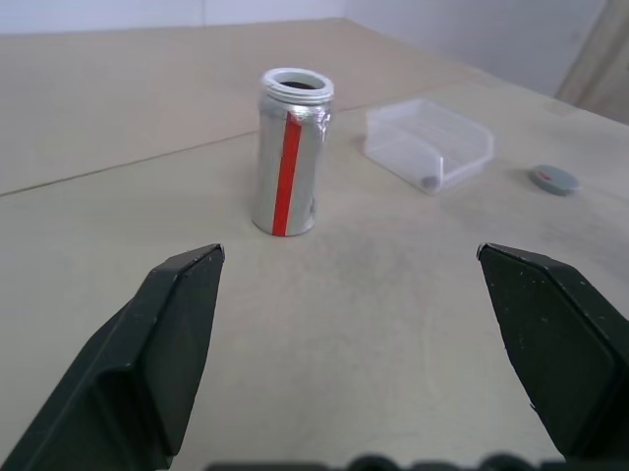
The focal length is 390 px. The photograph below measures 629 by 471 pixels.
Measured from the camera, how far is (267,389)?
0.661ft

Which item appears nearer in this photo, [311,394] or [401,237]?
[311,394]

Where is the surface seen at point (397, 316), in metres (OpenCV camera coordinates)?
(0.052, 0.054, 0.252)

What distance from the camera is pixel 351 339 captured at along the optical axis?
23.4cm

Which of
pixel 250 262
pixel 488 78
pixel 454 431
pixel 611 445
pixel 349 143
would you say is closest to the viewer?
pixel 611 445

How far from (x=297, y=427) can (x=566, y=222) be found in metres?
0.321

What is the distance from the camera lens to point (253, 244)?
0.286 meters

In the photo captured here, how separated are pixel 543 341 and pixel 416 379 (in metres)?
0.156

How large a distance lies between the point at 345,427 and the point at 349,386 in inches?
0.90

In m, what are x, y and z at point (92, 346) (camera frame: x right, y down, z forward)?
(-0.036, 0.018, 0.062)

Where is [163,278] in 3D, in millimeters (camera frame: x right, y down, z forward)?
(-29, 8, 74)

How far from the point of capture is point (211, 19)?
2.356ft

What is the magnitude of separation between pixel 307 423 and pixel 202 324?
131 mm

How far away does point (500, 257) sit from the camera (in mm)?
96

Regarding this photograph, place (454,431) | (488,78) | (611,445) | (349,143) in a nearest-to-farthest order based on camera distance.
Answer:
(611,445) < (454,431) < (349,143) < (488,78)

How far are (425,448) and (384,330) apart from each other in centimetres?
7.1

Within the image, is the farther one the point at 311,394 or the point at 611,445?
the point at 311,394

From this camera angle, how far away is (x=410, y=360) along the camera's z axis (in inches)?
8.98

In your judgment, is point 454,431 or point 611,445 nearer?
point 611,445

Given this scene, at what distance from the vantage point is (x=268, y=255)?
280 millimetres

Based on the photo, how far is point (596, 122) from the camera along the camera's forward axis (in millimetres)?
616

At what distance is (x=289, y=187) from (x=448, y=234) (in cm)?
14.9

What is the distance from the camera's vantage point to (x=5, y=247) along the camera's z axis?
248mm
